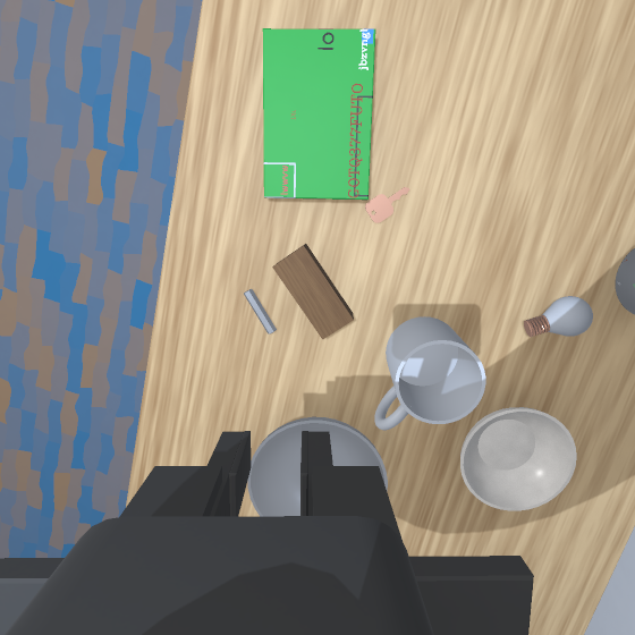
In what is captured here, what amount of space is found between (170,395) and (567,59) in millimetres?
478

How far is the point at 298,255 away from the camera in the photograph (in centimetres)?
40.7

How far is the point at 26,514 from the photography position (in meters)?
1.595

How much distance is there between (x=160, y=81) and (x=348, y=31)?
1.071 m

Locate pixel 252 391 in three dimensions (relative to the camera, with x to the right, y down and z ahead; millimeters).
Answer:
(-67, 76, 471)

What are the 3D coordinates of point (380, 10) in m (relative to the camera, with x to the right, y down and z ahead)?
(0.053, -0.258, 0.385)

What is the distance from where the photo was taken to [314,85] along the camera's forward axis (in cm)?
38.0

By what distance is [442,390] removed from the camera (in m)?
0.434

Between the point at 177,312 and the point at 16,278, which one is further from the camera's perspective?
the point at 16,278

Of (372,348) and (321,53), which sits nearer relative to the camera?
(321,53)

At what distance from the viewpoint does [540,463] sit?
1.518 feet

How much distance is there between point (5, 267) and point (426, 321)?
4.709 feet

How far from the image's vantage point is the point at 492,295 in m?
0.436

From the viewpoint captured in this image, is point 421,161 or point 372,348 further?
point 372,348

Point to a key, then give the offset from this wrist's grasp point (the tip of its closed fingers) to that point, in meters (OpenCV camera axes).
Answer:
[383, 205], offset (0.074, -0.144, 0.270)

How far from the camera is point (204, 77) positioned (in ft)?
1.326

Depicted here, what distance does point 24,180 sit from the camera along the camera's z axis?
4.360ft

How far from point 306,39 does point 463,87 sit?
0.139m

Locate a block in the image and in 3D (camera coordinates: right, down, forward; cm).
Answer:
[314,291], at (-0.3, -2.3, 41.4)

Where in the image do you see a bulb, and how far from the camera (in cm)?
(561, 318), 40.6 cm

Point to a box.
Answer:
(318, 112)

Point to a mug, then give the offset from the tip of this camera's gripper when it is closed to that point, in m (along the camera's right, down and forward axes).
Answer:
[430,374], offset (0.125, 0.014, 0.305)

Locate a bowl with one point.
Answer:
[284,463]
